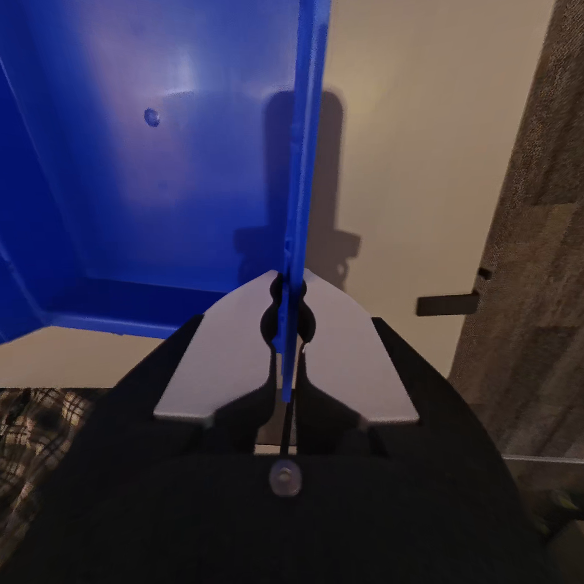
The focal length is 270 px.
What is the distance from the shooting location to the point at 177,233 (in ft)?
0.679

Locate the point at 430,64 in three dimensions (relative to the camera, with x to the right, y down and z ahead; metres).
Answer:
(0.075, -0.124, 0.147)

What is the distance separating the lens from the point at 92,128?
0.175 metres

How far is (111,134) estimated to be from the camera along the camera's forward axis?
0.176 m

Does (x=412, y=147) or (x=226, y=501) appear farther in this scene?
(x=412, y=147)

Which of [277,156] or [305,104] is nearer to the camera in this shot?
[305,104]

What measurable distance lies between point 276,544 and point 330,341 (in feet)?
0.169

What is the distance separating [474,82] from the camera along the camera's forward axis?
150 mm

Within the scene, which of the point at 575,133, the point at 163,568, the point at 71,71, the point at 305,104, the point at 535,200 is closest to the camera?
the point at 163,568

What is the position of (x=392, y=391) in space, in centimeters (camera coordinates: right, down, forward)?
(2.6, 2.6, 7.0)

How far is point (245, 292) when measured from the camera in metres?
0.108

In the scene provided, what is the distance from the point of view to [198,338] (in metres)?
0.084

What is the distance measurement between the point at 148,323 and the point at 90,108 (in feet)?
0.474

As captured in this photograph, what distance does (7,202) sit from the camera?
175 millimetres

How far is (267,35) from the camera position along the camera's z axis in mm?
142

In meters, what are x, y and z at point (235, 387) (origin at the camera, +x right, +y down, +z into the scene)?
(-0.015, 0.025, 0.069)

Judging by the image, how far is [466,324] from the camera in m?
1.126

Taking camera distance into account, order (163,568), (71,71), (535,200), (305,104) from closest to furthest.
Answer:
(163,568) → (305,104) → (71,71) → (535,200)

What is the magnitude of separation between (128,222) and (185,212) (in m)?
0.049

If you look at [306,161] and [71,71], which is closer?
[306,161]

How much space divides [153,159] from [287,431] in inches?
37.09

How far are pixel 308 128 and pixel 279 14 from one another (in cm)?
10.5

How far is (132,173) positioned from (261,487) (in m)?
0.212
